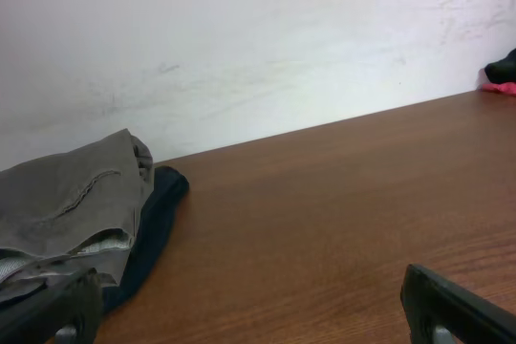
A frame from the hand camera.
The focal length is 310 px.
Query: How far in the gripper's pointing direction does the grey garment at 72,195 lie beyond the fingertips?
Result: 0.246 meters
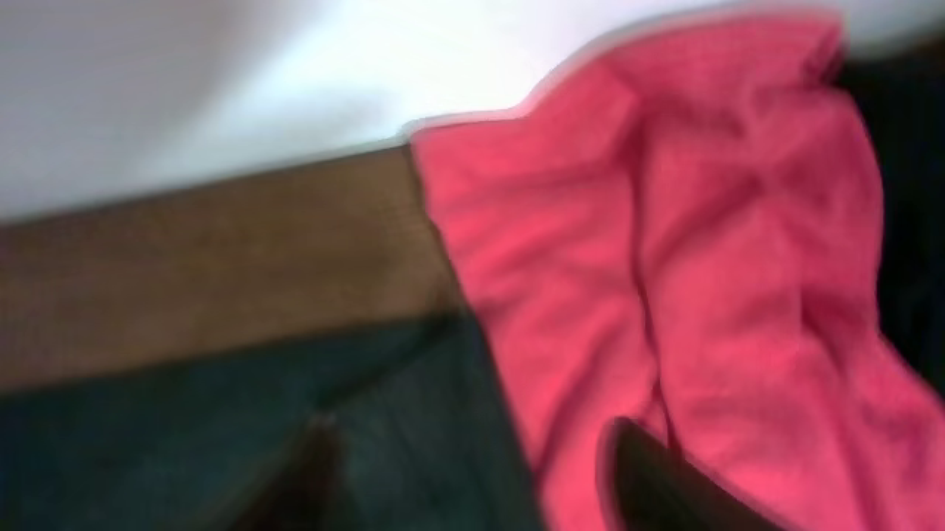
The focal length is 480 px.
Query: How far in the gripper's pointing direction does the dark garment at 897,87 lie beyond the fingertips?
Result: 0.129 meters
